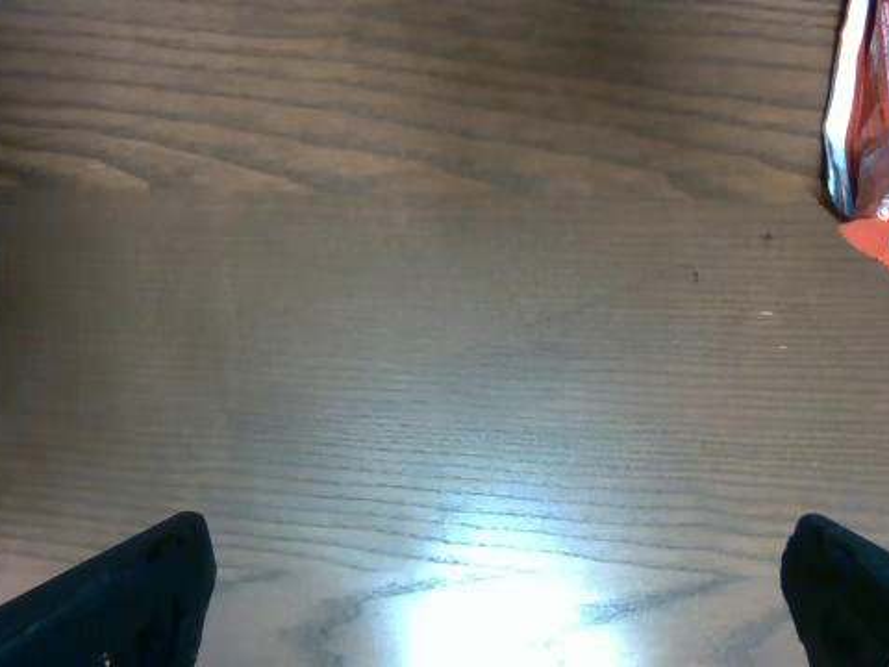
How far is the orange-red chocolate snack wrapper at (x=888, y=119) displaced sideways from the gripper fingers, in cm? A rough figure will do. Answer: 18 right
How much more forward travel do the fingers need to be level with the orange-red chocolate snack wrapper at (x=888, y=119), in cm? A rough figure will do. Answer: 22
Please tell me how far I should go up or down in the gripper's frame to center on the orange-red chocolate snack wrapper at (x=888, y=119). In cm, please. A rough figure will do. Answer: 4 up
